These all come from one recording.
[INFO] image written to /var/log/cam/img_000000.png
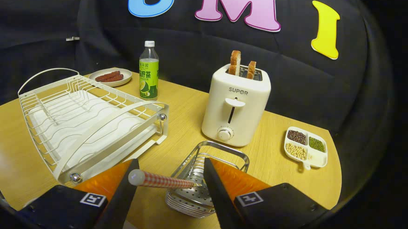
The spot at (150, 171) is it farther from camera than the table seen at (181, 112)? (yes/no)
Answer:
No
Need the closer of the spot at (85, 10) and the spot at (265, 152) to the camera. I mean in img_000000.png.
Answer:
spot at (265, 152)
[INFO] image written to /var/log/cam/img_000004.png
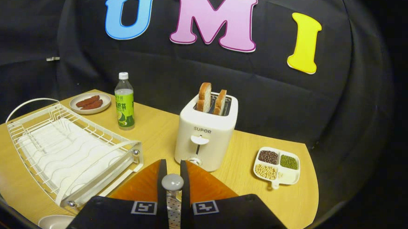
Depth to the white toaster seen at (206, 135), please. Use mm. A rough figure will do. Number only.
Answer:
295
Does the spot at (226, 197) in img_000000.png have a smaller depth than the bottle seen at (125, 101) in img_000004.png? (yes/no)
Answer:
Yes
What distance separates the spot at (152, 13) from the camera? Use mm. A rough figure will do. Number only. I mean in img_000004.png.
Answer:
489
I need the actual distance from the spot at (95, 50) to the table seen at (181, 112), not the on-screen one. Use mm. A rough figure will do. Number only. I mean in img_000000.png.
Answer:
802
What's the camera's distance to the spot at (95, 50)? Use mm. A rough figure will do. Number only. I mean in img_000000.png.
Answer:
697
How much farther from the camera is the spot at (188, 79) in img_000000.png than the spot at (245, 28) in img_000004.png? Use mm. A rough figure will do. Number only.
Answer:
179
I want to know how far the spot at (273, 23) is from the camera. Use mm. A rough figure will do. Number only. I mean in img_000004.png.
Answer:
455
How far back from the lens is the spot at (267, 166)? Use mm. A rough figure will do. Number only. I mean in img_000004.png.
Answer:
380
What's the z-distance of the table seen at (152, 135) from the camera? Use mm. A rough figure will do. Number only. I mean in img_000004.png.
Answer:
462
